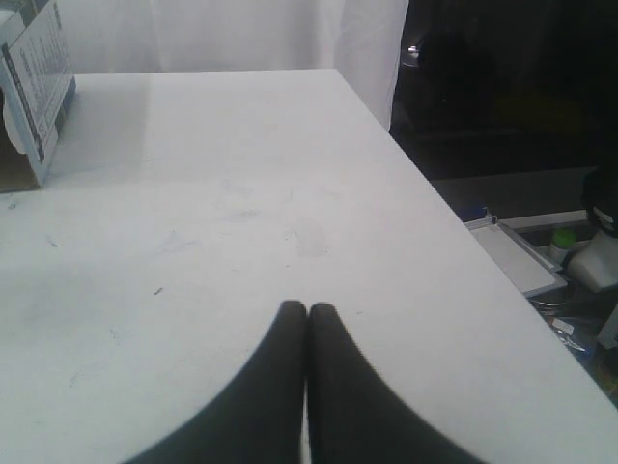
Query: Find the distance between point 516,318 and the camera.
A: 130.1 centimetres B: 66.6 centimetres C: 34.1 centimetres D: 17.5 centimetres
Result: C
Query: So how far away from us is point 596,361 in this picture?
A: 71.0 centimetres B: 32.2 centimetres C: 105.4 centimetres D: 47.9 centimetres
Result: C
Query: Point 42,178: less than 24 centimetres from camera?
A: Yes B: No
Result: B
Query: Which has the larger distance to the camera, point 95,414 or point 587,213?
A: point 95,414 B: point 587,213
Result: B
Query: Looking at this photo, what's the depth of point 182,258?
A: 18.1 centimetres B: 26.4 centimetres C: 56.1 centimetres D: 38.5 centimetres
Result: D
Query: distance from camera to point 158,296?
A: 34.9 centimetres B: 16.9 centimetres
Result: A
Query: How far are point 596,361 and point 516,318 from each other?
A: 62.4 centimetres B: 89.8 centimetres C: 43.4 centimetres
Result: B
